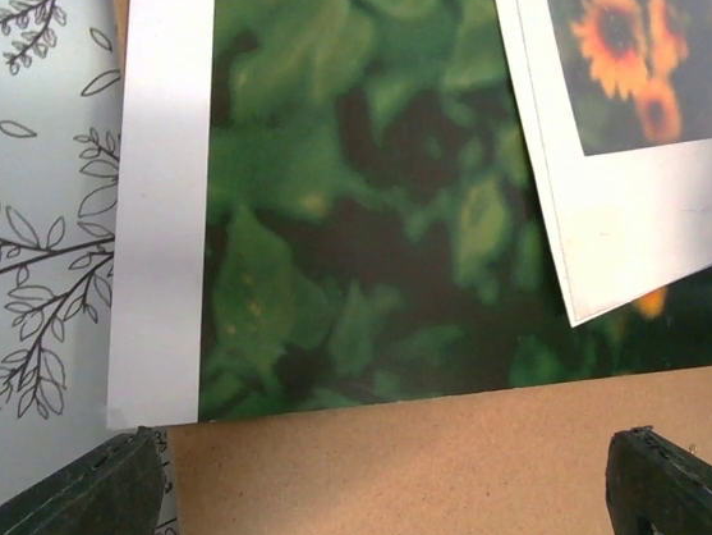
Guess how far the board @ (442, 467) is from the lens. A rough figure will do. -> Maybe 14 centimeters.
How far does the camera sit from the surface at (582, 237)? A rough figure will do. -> Estimated at 18 centimeters.
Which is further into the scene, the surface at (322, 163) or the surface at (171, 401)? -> Probably the surface at (322, 163).
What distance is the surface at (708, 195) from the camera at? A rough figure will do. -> Roughly 23 centimeters.
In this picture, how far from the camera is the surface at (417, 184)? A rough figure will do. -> Roughly 14 centimeters.
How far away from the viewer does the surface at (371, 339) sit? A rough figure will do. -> It's about 13 centimeters away.
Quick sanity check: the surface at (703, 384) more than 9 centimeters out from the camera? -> Yes.
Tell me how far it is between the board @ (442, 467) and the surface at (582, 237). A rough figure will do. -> About 9 centimeters, straight-line.
